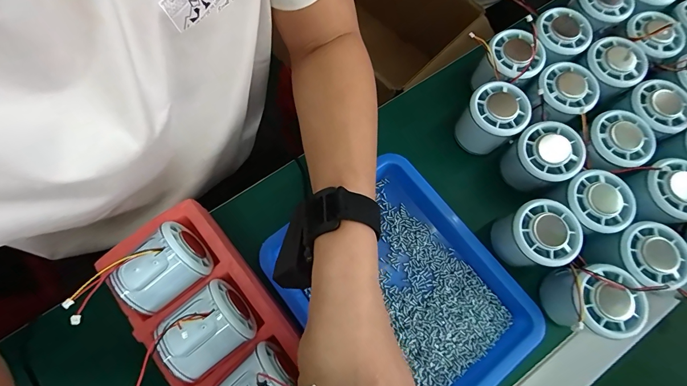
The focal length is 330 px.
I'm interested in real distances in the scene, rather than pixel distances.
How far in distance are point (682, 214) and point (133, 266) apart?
1.505ft

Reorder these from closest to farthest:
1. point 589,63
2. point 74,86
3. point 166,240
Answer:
point 74,86 → point 166,240 → point 589,63

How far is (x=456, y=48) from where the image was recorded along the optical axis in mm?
579

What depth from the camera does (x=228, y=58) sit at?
9.22 inches

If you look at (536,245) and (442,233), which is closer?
(536,245)

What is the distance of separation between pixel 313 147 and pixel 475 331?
8.72 inches

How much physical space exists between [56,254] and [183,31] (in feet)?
1.085

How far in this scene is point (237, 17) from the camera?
0.705 feet

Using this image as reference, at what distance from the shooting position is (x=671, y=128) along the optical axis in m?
0.306

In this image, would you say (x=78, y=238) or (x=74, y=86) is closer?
(x=74, y=86)

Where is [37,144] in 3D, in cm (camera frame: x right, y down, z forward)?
(-15.6, -2.5, 16.7)

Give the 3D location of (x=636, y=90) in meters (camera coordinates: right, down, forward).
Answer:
(0.287, -0.101, 0.323)

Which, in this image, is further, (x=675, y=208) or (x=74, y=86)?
(x=675, y=208)

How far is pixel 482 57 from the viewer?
33.8cm

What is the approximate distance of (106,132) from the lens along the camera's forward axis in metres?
0.185

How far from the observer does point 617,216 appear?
11.13 inches

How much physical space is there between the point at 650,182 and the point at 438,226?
0.190 metres

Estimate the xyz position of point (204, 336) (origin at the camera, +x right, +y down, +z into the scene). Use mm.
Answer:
(-103, 107, 244)

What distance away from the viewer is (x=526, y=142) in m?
0.304

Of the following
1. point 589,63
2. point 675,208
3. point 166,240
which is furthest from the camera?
point 589,63

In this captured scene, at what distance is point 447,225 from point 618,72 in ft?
0.730

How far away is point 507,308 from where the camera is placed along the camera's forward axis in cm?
30.9

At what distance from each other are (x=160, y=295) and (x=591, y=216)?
367 millimetres
